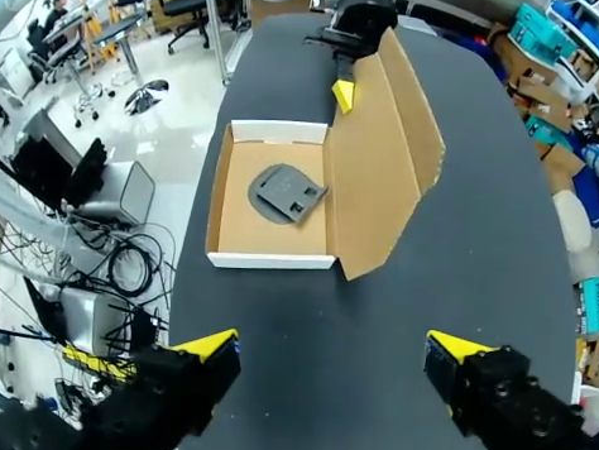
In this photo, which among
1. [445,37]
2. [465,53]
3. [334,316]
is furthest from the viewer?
[445,37]

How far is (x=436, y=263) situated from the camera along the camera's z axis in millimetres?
324

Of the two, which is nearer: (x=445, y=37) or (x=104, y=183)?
(x=104, y=183)

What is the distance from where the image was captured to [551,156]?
109.7 cm

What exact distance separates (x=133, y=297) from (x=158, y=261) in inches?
7.77

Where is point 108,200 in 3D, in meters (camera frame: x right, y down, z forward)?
(-0.770, -0.103, 0.854)

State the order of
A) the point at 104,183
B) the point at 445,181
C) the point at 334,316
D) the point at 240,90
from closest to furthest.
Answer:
1. the point at 334,316
2. the point at 445,181
3. the point at 240,90
4. the point at 104,183

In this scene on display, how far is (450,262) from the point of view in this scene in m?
0.325

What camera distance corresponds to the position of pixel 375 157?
0.224m

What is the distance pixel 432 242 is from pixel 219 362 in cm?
33.1

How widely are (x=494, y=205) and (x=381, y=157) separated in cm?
30.1

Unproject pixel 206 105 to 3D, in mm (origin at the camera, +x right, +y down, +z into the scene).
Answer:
(-595, -740, 1468)

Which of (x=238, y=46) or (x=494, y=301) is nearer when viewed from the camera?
(x=494, y=301)

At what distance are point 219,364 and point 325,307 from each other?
9.08 inches

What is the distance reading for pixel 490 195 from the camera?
37.1cm

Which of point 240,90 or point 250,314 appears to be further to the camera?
point 240,90

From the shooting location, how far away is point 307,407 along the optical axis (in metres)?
0.257

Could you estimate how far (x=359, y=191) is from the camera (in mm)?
253

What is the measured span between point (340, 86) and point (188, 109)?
1.502m

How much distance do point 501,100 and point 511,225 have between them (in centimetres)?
39.7

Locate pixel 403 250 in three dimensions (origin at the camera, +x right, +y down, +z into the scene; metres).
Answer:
(0.138, 0.034, 0.331)

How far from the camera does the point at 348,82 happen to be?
29.5 cm

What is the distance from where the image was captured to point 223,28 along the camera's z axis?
6.117 feet
